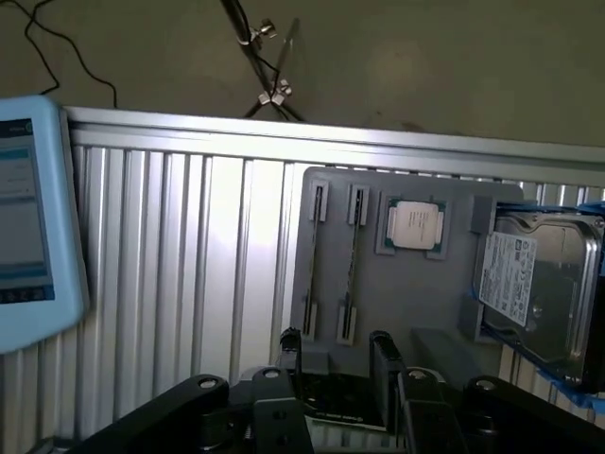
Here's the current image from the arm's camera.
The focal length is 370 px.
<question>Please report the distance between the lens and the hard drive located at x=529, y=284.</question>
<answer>0.254m</answer>
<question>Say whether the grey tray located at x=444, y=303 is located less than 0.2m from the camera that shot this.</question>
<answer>nope</answer>
